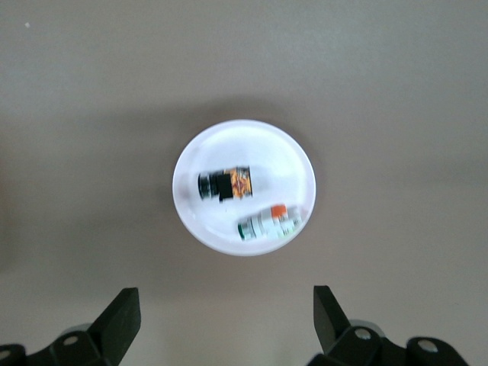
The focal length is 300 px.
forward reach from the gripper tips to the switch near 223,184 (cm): 20.9
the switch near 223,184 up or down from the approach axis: up
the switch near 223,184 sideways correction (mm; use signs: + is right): -14
